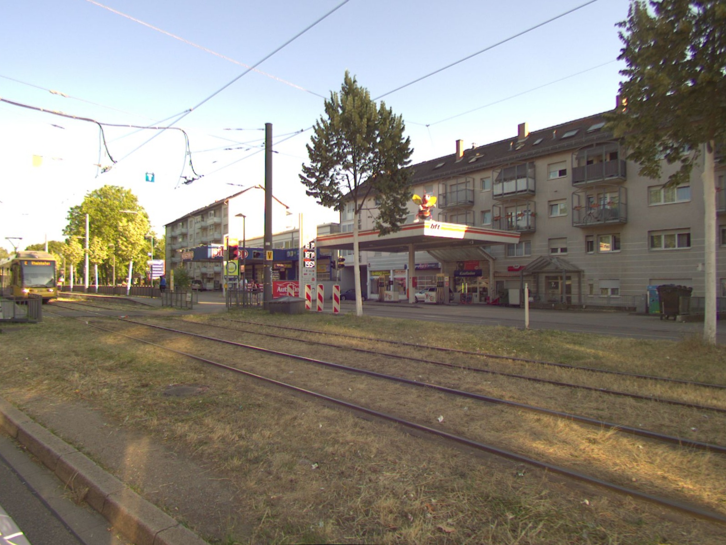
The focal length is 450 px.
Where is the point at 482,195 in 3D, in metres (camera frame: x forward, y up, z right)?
(41.31, 6.74, 10.68)

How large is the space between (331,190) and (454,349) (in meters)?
6.89

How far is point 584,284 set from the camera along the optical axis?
114 ft

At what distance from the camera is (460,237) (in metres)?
30.8

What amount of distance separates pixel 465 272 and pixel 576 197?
1122 cm

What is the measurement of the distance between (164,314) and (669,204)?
31.5 meters

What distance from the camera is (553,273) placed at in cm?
3640

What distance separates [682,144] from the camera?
998cm

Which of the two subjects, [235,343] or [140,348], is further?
[235,343]

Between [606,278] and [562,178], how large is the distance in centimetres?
807

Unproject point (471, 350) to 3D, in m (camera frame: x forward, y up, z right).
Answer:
(9.67, -1.59, 2.27)

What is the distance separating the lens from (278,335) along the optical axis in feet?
39.9

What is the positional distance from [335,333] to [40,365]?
7.13m

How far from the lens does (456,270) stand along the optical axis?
43064 mm

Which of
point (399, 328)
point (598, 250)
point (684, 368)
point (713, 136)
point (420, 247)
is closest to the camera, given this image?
point (684, 368)

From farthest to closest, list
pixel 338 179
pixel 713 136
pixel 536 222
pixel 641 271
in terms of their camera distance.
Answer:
pixel 536 222, pixel 641 271, pixel 338 179, pixel 713 136

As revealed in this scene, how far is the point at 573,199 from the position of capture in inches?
1385

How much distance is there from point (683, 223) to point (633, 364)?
2759 cm

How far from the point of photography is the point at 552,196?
120 feet

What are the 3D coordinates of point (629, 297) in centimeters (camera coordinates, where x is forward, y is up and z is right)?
(3243, -164, 1830)

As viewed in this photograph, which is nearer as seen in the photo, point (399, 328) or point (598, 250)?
point (399, 328)

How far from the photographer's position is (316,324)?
14.9 metres

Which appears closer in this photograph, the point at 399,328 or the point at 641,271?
the point at 399,328
